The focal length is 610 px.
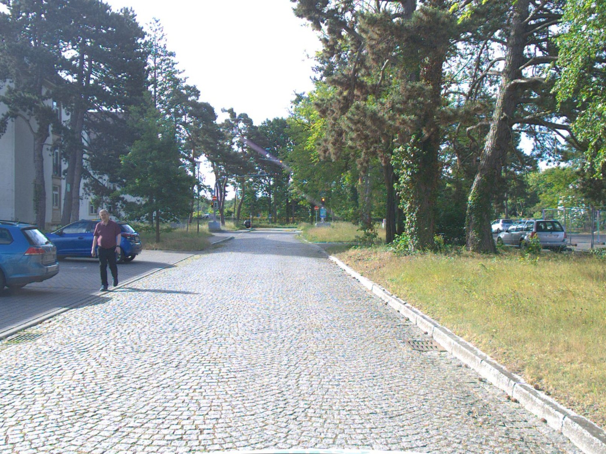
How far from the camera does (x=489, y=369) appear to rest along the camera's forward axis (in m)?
6.51

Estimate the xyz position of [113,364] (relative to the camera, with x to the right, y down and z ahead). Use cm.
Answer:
(-204, 141, 652)

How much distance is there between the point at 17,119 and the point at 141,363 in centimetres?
4261

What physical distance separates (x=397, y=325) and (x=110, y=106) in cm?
3445

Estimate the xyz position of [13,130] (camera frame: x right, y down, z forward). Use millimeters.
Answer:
(-20741, -6596, 43292)

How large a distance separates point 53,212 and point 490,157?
40.6m

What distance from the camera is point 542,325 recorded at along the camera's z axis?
7.49 m

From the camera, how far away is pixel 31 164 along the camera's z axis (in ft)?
151

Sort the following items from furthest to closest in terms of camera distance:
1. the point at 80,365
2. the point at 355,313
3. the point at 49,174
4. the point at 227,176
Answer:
1. the point at 227,176
2. the point at 49,174
3. the point at 355,313
4. the point at 80,365

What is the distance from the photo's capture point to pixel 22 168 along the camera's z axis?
4446 cm

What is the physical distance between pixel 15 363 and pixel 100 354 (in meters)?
0.89

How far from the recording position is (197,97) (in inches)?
3068

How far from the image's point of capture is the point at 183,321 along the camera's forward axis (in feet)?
30.2

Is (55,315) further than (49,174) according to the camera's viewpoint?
No

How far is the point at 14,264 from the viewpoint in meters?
12.3

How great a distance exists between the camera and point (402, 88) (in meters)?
16.2

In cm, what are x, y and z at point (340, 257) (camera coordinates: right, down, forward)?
(140, 107, 2273)

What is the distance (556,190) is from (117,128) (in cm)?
4334

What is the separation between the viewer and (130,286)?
49.0 ft

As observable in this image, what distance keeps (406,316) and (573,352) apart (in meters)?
4.23

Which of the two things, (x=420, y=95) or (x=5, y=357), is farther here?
(x=420, y=95)

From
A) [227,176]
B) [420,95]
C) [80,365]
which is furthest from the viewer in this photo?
[227,176]
